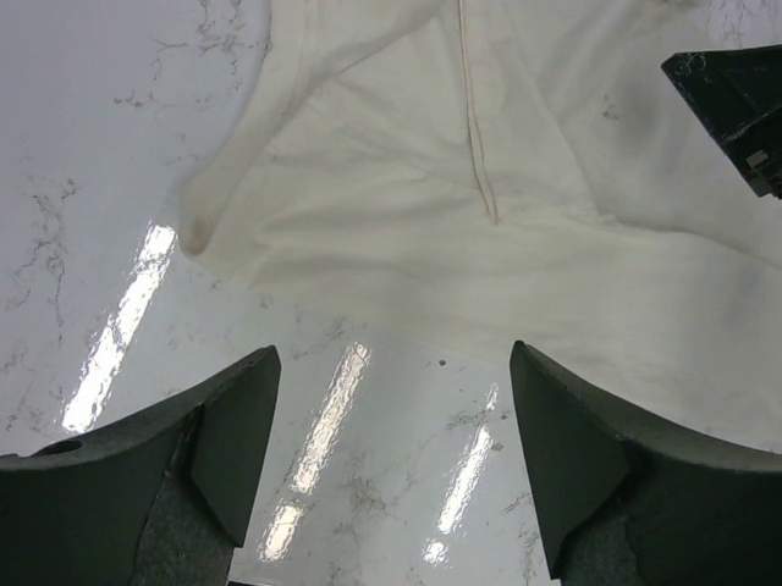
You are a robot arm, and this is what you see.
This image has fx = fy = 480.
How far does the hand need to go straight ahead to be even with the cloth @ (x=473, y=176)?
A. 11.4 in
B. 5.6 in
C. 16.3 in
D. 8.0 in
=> D. 8.0 in
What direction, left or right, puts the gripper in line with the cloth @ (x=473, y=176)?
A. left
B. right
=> B. right
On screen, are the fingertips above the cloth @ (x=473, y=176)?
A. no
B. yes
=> A. no
